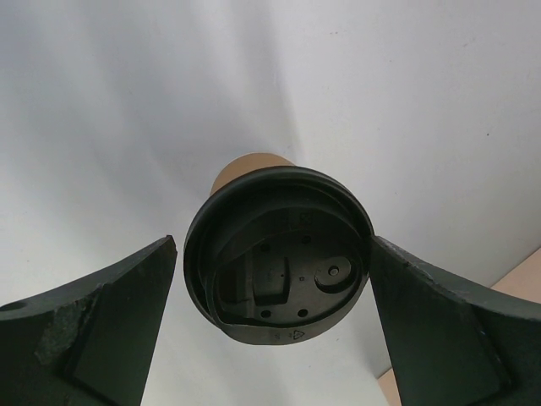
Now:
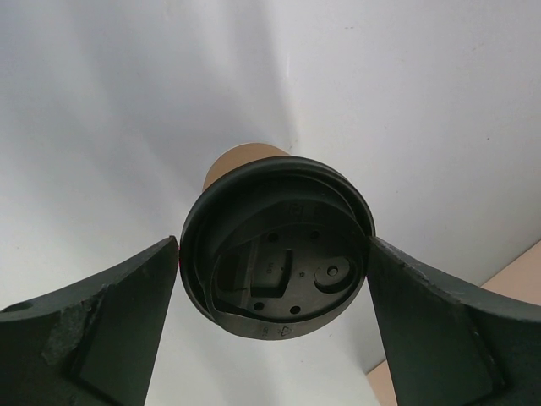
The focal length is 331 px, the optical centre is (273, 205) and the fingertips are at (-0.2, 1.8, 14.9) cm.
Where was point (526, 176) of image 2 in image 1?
[529, 170]
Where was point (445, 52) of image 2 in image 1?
[434, 50]
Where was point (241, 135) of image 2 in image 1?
[243, 145]
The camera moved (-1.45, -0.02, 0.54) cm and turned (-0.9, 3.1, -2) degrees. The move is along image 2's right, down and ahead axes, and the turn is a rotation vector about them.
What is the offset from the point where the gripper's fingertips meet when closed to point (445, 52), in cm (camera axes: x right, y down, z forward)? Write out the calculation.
In image 1: (434, 50)
Lens distortion: small
Corrected for the turn = (434, 50) rotated by (0.9, -3.1, 2) degrees = (419, 53)
Parallax in x = 419 - 445 = -26 px
Pixels from centre = 419 - 273 = 146 px
Depth = (focal length * move right - pixels from centre * move ahead) / parallax = (331 * (-1.45) - 146 * 0.54) / (-26) = (-479.95 - 78.84) / (-26) = -558.79 / (-26) = 21.5 cm
Right of the camera ~ 11.3 cm
Down from the camera ~ -10.1 cm
From the fingertips = (right, down, depth) - fingertips = (11.3, -10.1, 21.5) - (-0.2, 1.8, 14.9) = (11.5, -11.9, 6.6) cm
Between the fingers? no
